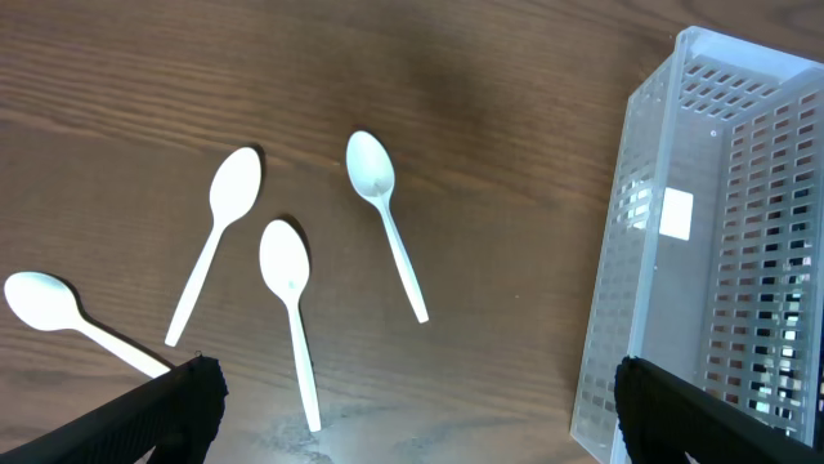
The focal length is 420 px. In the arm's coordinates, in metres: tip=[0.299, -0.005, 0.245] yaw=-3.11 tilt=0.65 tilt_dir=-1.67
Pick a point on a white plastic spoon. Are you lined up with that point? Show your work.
White plastic spoon: at (236, 184)
Where the gripper would land if lowered straight down: (381, 333)
Error right in the picture ≈ -0.123 m
Error up in the picture ≈ 0.119 m
Picture right, in the arm's axes = (cos(yaw), sin(yaw)) = (cos(-3.11), sin(-3.11)) = (-1.000, -0.032)
Picture up, in the arm's axes = (-sin(yaw), cos(yaw)) = (0.032, -1.000)
Move = error right · picture right + error up · picture up = -0.123 · (-1.000, -0.032) + 0.119 · (0.032, -1.000) = (0.127, -0.115) m
Goal = tip + move = (0.299, -0.005) + (0.127, -0.115) = (0.426, -0.120) m
Length of the move = √(0.127² + (-0.115)²) = 0.171 m
Lined up (within 0.02 m)? 0.171 ≥ 0.02, so no
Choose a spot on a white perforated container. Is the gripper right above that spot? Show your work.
White perforated container: at (708, 303)
Where the gripper would land if lowered straight down: (381, 333)
Error right in the picture ≈ 0.292 m
Error up in the picture ≈ 0.029 m
Picture right, in the arm's axes = (cos(yaw), sin(yaw)) = (cos(-3.11), sin(-3.11)) = (-1.000, -0.032)
Picture up, in the arm's axes = (-sin(yaw), cos(yaw)) = (0.032, -1.000)
Move = error right · picture right + error up · picture up = 0.292 · (-1.000, -0.032) + 0.029 · (0.032, -1.000) = (-0.291, -0.038) m
Goal = tip + move = (0.299, -0.005) + (-0.291, -0.038) = (0.008, -0.043) m
Length of the move = √((-0.291)² + (-0.038)²) = 0.293 m
Lined up (within 0.02 m)? 0.293 ≥ 0.02, so no
